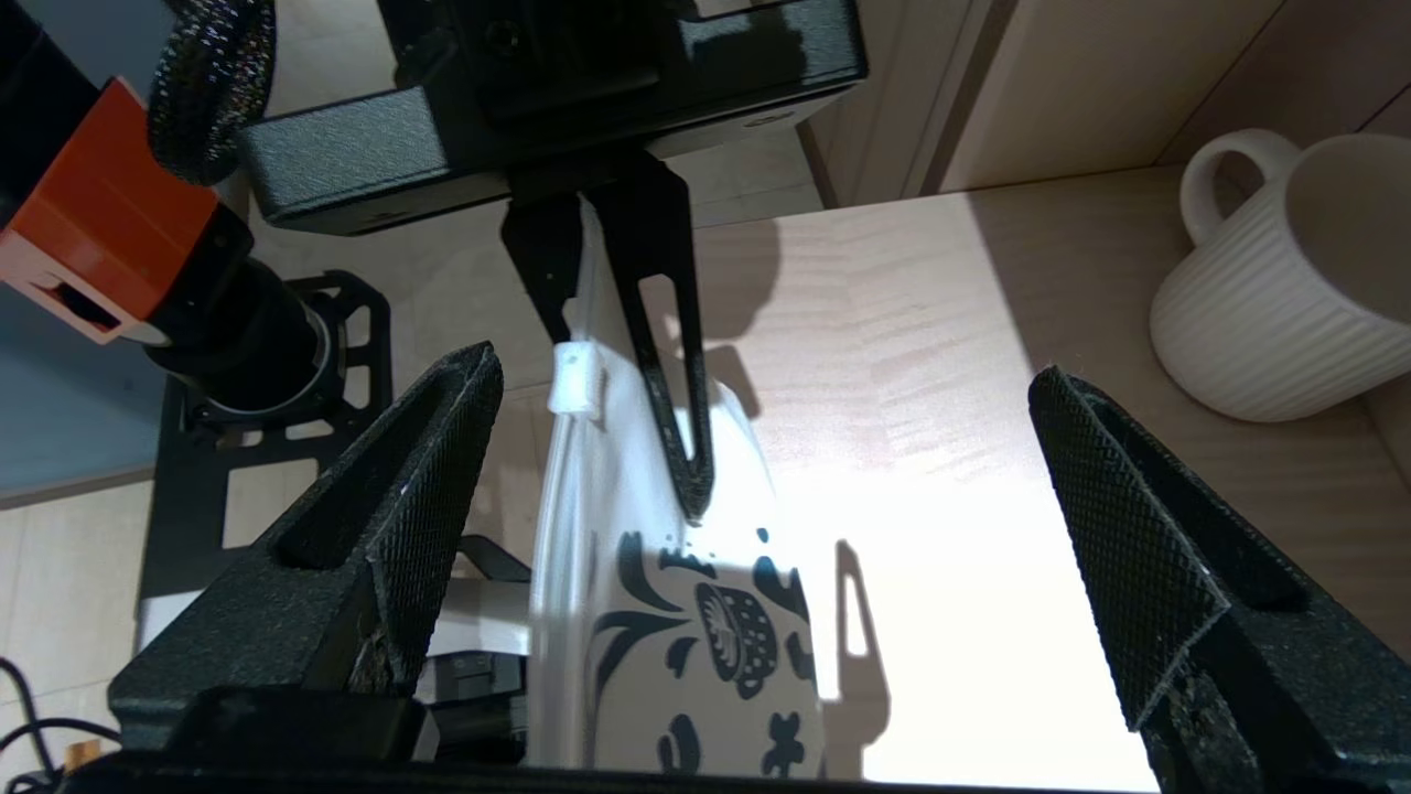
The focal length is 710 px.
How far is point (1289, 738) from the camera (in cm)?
6.3
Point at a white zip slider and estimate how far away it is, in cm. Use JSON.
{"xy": [575, 379], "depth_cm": 12.4}
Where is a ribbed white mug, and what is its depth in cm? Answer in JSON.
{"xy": [1290, 298], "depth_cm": 27.4}
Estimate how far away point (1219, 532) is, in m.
0.082
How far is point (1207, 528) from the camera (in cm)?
8.3
